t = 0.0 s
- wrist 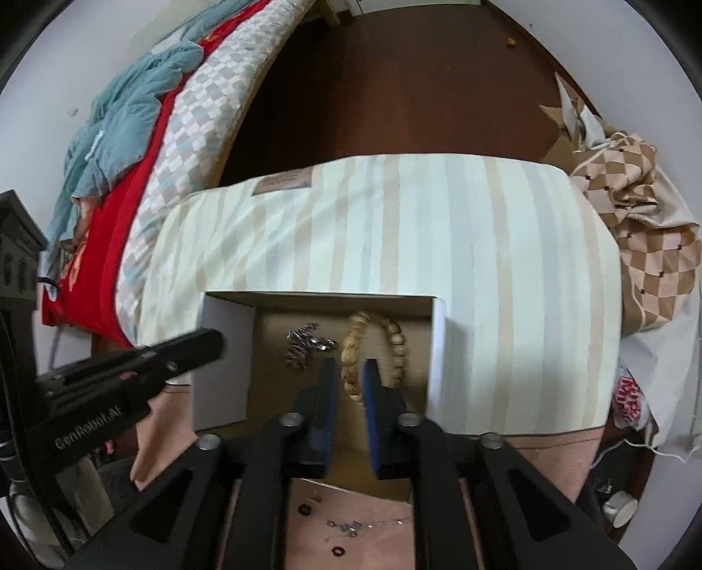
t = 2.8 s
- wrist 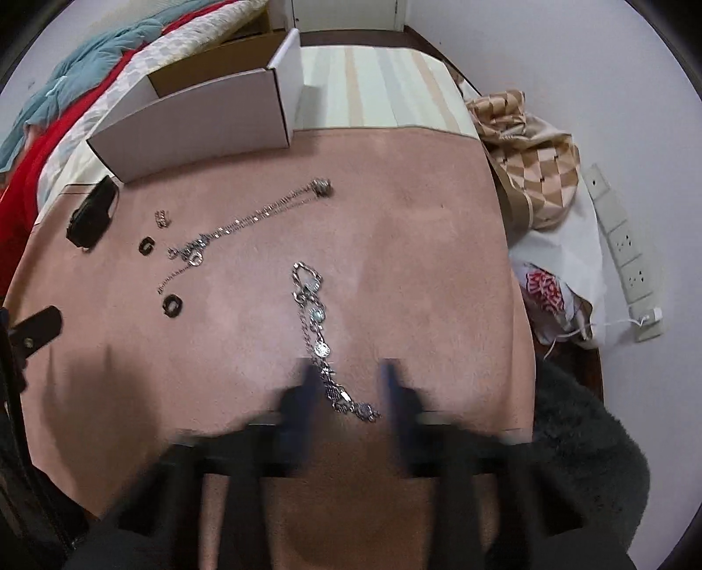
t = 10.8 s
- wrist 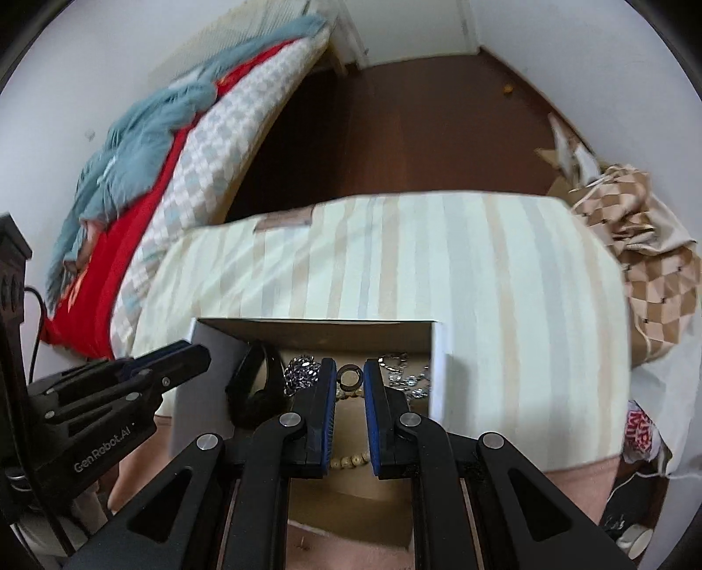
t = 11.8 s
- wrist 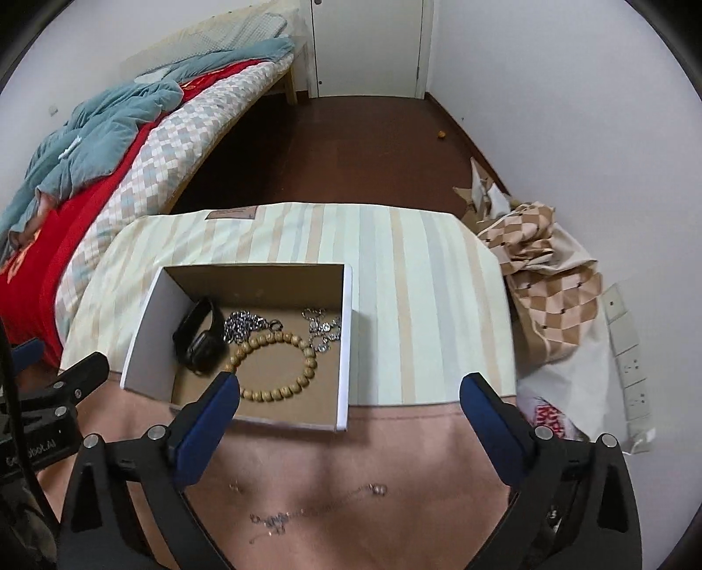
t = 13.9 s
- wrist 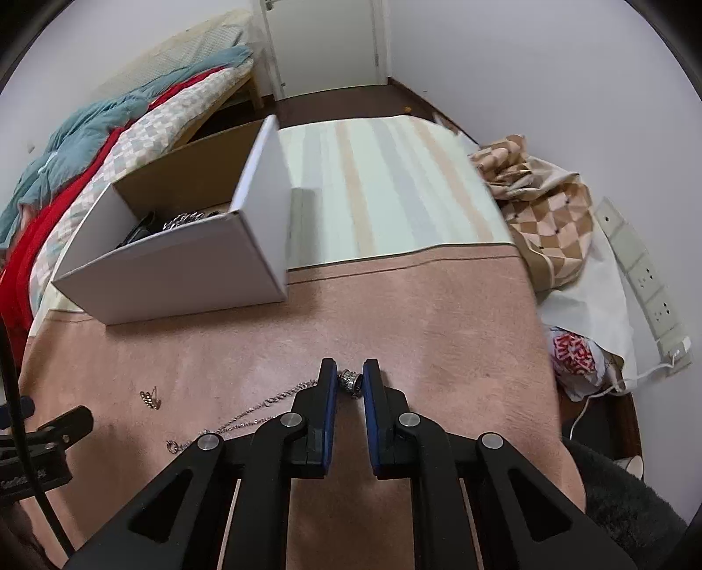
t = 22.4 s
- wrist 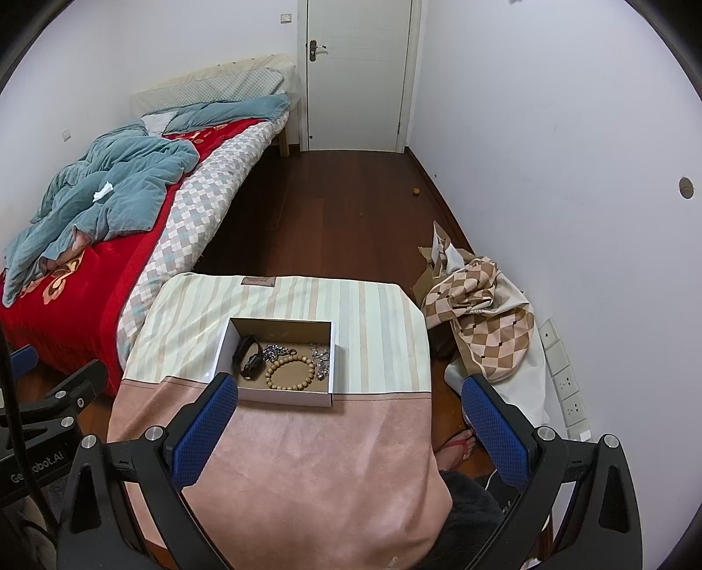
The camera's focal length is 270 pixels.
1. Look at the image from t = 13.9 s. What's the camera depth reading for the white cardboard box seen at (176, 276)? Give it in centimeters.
approximately 12.6 centimeters
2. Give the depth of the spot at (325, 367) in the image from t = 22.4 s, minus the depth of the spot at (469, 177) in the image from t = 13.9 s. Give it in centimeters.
24.0 centimeters
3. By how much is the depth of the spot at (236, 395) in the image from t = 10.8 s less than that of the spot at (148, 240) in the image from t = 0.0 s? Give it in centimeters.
14.2 centimeters
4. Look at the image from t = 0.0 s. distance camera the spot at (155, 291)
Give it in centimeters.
approximately 32.7 centimeters
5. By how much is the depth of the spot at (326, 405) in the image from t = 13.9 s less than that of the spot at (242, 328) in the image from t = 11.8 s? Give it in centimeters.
16.3 centimeters
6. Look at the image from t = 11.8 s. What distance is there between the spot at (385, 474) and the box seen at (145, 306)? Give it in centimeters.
approximately 24.7 centimeters
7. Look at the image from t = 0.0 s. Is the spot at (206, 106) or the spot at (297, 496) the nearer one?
the spot at (297, 496)
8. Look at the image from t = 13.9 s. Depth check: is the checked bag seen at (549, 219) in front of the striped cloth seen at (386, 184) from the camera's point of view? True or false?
false
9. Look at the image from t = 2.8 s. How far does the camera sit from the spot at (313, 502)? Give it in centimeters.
approximately 10.4 centimeters
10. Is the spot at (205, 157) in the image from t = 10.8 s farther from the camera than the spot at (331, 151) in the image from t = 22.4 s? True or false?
false
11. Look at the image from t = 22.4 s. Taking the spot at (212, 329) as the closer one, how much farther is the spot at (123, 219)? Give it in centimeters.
approximately 9.5 centimeters
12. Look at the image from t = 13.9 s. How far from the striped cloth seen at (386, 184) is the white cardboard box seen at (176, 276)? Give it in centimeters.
approximately 17.1 centimeters
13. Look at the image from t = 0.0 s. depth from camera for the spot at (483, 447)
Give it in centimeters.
approximately 6.3 centimeters
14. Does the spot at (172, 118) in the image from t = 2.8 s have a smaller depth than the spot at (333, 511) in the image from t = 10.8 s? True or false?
true
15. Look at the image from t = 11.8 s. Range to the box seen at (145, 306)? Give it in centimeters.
approximately 18.6 centimeters
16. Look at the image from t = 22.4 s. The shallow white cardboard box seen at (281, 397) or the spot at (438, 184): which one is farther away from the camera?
the spot at (438, 184)
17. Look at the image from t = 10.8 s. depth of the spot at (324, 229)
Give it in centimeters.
approximately 26.6 centimeters
